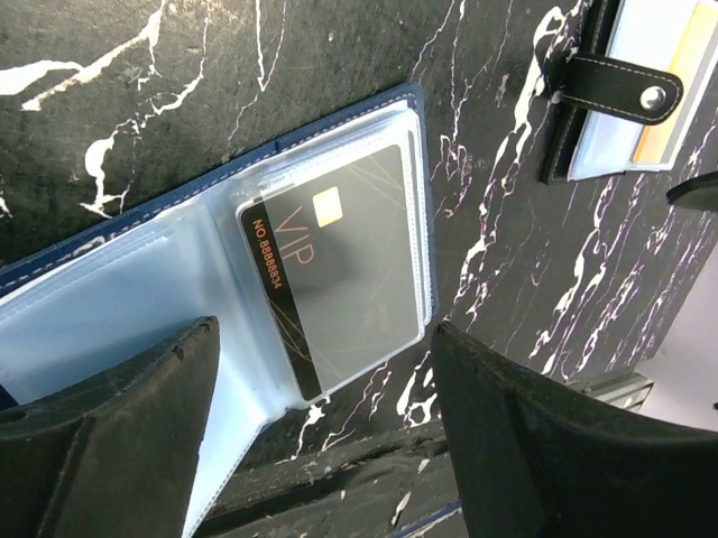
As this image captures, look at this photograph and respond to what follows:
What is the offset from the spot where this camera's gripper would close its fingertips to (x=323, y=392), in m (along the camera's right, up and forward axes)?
(-0.002, -0.028, 0.034)

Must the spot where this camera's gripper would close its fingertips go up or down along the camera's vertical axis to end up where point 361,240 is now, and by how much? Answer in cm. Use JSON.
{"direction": "up", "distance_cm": 2.8}

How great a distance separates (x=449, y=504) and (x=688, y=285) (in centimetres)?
43.1

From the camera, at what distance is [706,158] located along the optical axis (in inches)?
17.14

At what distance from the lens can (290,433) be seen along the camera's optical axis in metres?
0.204

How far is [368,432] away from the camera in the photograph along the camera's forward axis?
24.5 cm

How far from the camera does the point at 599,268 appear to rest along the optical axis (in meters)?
0.373

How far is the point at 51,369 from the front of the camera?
0.108 metres

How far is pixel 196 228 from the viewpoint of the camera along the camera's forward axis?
5.06 inches

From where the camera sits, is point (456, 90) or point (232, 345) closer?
point (232, 345)

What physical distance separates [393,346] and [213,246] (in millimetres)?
89

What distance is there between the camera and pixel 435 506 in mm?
353

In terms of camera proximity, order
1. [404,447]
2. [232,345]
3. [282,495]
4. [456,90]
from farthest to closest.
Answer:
1. [404,447]
2. [282,495]
3. [456,90]
4. [232,345]

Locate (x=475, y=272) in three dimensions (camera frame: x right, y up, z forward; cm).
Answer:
(5.8, -0.2, 25.0)

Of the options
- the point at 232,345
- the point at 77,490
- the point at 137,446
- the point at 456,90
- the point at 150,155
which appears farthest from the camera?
the point at 456,90

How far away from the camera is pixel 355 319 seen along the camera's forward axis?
17.4 cm

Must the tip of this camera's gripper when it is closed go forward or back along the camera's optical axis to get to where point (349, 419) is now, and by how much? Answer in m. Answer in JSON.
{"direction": "forward", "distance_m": 0.081}

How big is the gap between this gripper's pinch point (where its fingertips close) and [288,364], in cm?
2.5

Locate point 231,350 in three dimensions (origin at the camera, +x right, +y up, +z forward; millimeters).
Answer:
(-40, -25, 150)

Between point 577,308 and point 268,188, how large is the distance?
31.2 centimetres

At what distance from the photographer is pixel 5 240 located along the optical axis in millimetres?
105

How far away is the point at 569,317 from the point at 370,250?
10.37 inches

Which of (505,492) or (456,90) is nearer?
(505,492)

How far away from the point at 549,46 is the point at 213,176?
6.44 inches

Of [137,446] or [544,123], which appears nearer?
[137,446]

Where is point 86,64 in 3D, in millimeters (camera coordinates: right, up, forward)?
(-60, 45, 102)

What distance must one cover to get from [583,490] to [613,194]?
1.024 ft
